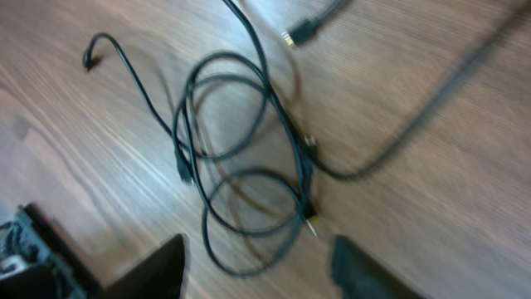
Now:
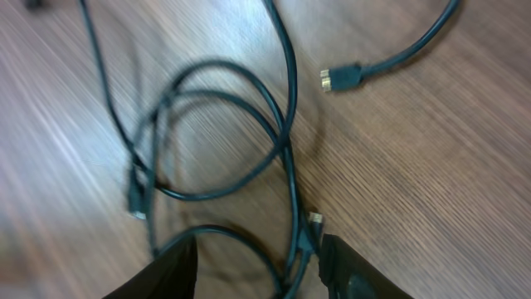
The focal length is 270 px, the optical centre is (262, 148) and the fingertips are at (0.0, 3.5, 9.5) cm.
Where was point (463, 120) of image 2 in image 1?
[398, 30]
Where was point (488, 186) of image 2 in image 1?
[431, 75]
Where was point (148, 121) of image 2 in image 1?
[180, 114]
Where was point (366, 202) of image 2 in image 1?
[344, 119]
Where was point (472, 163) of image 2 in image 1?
[414, 61]
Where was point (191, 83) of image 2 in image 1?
[200, 76]
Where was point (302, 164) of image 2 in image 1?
[291, 106]
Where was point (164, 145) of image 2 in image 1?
[195, 127]
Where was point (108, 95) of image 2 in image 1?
[150, 106]
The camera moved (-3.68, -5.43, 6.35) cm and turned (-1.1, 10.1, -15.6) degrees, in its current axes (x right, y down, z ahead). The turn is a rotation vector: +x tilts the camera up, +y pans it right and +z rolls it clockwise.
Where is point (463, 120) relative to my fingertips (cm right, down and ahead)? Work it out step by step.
Match in image 1: (398, 30)
Lens distortion: small
Without the rotation = (398, 30) rotated by (1.1, -10.1, 15.6) degrees = (369, 65)
Disparity in x = 369 - 463 = -94 px
Pixels from centre = 369 - 262 = 107 px
Depth = (focal length * move right - pixels from centre * move ahead) / disparity = (270 * (-3.68) - 107 * 6.35) / (-94) = (-993.6 - 679.45) / (-94) = -1673.05 / (-94) = 17.8 cm
Right of the camera ≈ 13.4 cm
Down from the camera ≈ -1.9 cm
From the fingertips = (right, down, depth) - fingertips = (13.4, -1.9, 17.8) - (0.0, 3.5, 9.5) = (13.4, -5.4, 8.3) cm
Would closing now pinch that exact spot? no
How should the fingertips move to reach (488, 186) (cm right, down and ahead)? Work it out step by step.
Match in image 1: (431, 75)
Lens distortion: small
Without the rotation = (431, 75) rotated by (1.1, -10.1, 15.6) degrees = (384, 114)
Disparity in x = 384 - 488 = -104 px
Pixels from centre = 384 - 262 = 122 px
Depth = (focal length * move right - pixels from centre * move ahead) / disparity = (270 * (-3.68) - 122 * 6.35) / (-104) = (-993.6 - 774.7) / (-104) = -1768.3 / (-104) = 17.0 cm
Right of the camera ≈ 14.4 cm
Down from the camera ≈ 2.4 cm
From the fingertips = (right, down, depth) - fingertips = (14.4, 2.4, 17.0) - (0.0, 3.5, 9.5) = (14.4, -1.1, 7.5) cm
Would closing now pinch that exact spot? no
